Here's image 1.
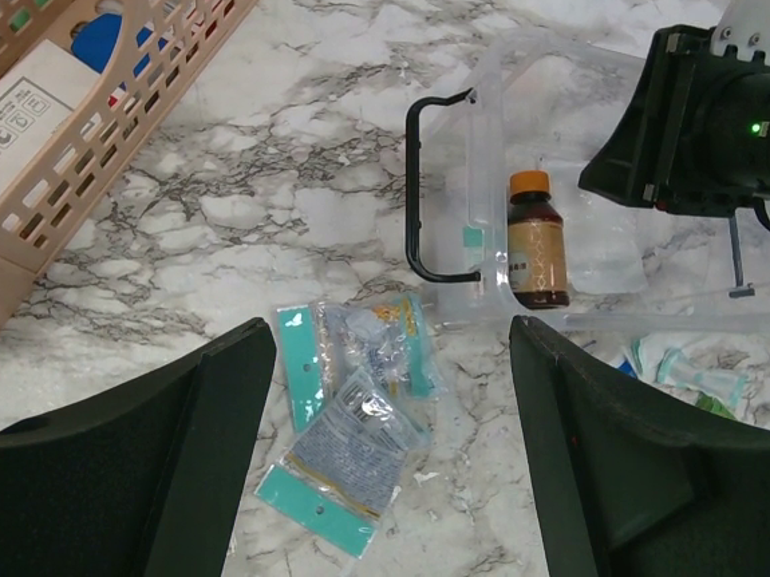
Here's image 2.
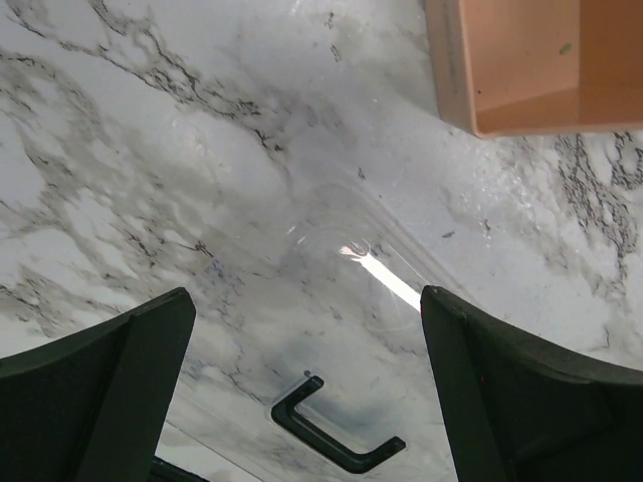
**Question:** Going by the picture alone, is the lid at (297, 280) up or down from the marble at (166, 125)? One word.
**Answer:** Down

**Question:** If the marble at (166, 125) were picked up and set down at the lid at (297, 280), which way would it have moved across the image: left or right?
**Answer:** Right

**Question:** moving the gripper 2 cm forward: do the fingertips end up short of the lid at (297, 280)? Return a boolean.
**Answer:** True

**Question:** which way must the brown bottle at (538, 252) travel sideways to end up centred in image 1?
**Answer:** Left

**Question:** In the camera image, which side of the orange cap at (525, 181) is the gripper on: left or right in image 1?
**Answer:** Left

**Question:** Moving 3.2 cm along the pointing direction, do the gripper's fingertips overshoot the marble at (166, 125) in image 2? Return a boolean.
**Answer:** False

